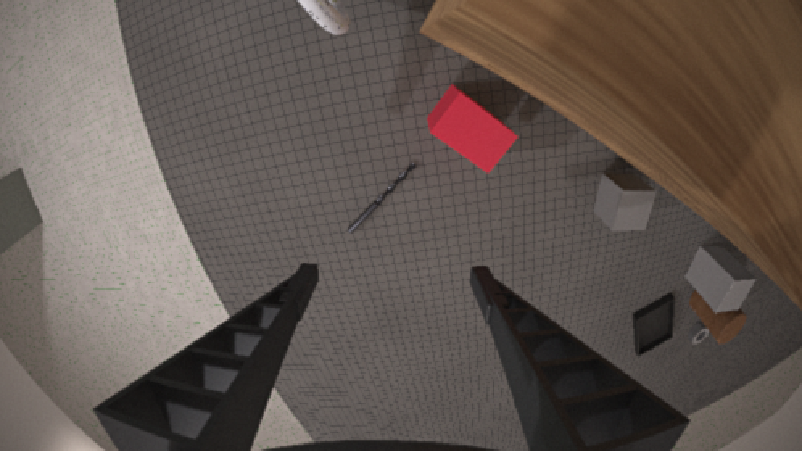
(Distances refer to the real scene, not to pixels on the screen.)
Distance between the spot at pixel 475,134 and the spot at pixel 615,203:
0.117 metres
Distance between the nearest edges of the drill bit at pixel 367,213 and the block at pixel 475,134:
0.029 metres
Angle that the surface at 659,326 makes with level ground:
1 degree
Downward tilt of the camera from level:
60 degrees
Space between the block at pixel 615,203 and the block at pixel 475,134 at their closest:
0.089 metres
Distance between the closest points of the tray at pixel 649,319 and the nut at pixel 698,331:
0.040 metres
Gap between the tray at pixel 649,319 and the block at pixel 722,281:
0.022 metres
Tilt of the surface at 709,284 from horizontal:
90 degrees
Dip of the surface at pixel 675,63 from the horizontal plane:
0 degrees
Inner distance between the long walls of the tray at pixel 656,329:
0.044 metres
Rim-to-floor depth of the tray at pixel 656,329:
0.008 metres
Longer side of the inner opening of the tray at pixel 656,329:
0.069 metres
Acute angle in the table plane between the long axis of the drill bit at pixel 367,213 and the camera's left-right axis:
48 degrees
